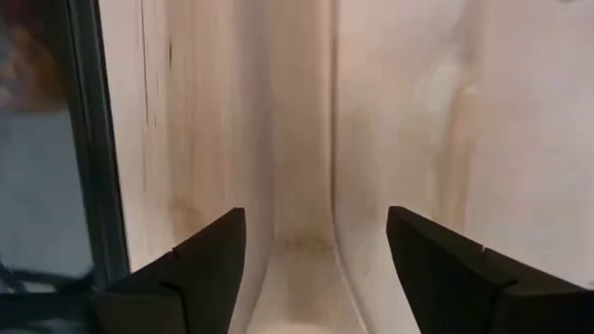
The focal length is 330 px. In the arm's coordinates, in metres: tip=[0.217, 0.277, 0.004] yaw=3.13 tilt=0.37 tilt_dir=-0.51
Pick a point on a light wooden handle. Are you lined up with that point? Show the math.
Light wooden handle: pixel (300, 163)
Spot straight below the gripper: (331, 207)
Offset right in the picture ≈ -0.011 m
Offset up in the picture ≈ 0.016 m
Picture right, in the arm's axes = (cos(yaw), sin(yaw)) = (cos(3.13), sin(3.13)) = (-1.000, 0.012)
Picture up, in the arm's axes = (-sin(yaw), cos(yaw)) = (-0.012, -1.000)
Move = offset right × picture right + offset up × picture up = -0.011 × (-1.000, 0.012) + 0.016 × (-0.012, -1.000) = (0.011, -0.016) m
New position = tip + move = (0.217, 0.277) + (0.011, -0.016) = (0.228, 0.261) m
Length of the move = √(0.011² + (-0.016)²) = 0.019 m
Lined up (within 0.02 m)? 0.019 < 0.02, so yes
